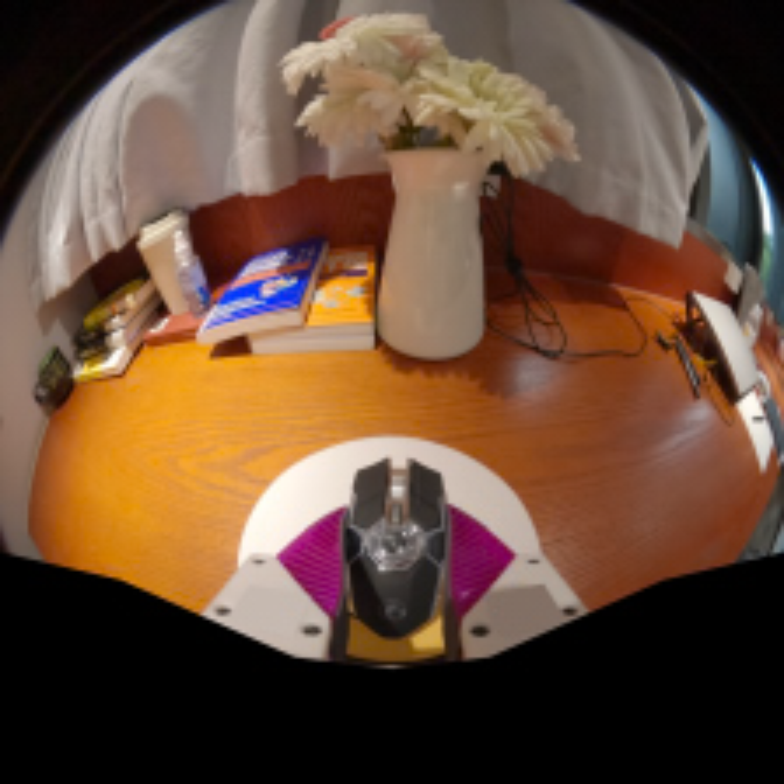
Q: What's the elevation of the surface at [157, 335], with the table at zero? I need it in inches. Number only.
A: 0.8
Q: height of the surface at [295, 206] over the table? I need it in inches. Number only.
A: 4.9
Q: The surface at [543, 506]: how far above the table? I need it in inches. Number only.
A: 0.0
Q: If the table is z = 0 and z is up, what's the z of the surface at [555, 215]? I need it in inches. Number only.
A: 4.7
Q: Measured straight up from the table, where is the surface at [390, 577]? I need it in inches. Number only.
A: 4.3
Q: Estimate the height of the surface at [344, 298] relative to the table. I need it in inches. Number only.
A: 1.6
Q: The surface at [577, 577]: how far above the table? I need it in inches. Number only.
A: 0.0
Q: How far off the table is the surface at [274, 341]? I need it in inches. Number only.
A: 0.8
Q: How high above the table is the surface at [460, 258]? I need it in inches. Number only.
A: 4.4
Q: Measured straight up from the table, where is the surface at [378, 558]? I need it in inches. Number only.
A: 4.3
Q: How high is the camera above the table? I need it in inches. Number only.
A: 9.1
